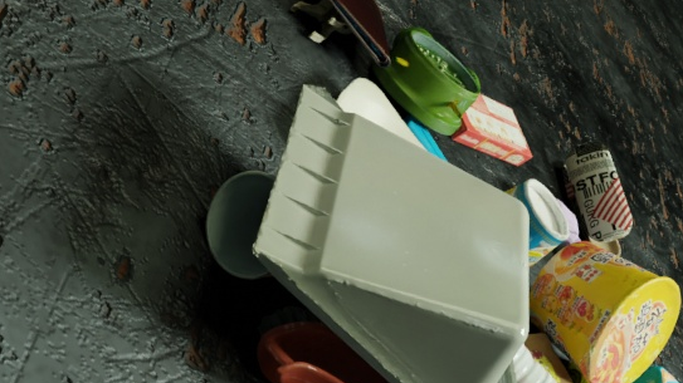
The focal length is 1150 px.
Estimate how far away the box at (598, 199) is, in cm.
152.8
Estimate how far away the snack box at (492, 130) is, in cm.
138.8
